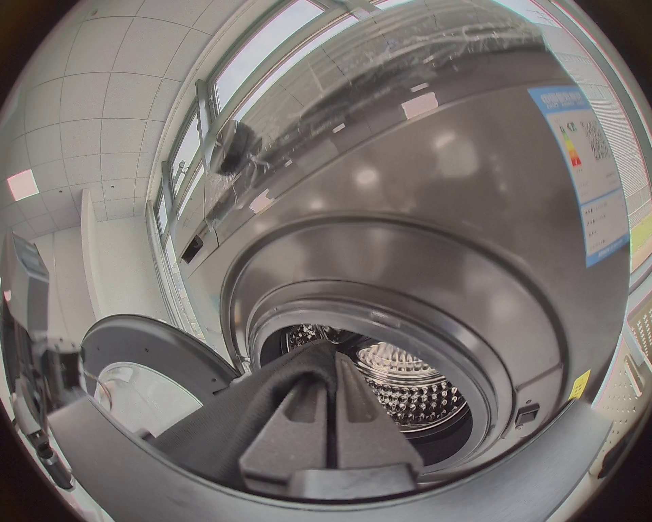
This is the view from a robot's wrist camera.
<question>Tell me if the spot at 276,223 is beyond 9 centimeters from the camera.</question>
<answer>yes</answer>
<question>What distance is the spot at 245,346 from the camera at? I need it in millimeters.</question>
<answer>about 248 millimeters</answer>
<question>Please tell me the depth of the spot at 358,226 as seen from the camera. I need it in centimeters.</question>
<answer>about 11.2 centimeters</answer>
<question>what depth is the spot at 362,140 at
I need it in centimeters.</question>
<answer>about 9.2 centimeters</answer>
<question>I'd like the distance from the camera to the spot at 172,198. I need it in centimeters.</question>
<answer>about 204.3 centimeters</answer>
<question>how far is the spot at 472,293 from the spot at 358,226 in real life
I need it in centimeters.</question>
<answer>about 8.3 centimeters</answer>
